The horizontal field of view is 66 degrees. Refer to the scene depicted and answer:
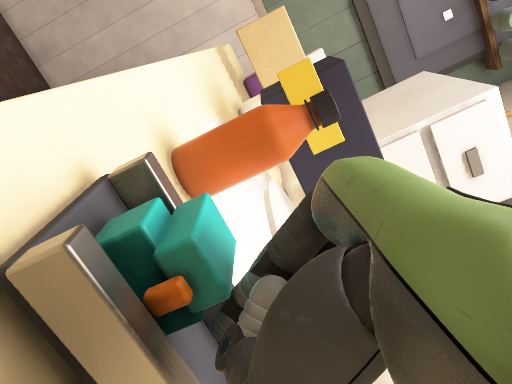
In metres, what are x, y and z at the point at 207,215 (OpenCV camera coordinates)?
(-0.020, 0.010, 0.167)

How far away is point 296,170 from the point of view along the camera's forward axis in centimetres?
64.5

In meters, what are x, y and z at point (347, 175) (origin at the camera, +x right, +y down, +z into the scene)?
(0.027, -0.005, 0.118)

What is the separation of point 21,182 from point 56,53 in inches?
79.40

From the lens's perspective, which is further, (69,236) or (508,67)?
(508,67)

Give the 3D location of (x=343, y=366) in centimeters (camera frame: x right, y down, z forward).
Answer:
(1.9, 3.8, 8.6)

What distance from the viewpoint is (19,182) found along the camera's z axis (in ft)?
0.513

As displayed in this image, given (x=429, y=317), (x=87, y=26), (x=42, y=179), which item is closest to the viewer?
(x=429, y=317)

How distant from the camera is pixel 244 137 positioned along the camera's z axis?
1.022 feet

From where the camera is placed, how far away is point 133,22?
1.817 meters

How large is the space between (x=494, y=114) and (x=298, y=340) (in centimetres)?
113.9

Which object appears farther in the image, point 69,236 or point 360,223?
point 69,236

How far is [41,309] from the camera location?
120 mm

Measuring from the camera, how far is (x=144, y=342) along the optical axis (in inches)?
5.00

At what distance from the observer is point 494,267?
60mm

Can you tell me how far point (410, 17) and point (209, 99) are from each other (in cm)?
150.6

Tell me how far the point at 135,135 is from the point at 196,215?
0.148 m

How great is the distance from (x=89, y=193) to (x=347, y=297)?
13.3 cm

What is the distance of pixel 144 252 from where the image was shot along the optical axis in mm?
153

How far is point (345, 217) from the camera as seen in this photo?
10.5 cm

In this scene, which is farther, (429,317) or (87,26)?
(87,26)

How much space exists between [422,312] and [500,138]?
117.3cm

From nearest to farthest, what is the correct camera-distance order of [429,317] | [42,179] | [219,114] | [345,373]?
[429,317], [345,373], [42,179], [219,114]
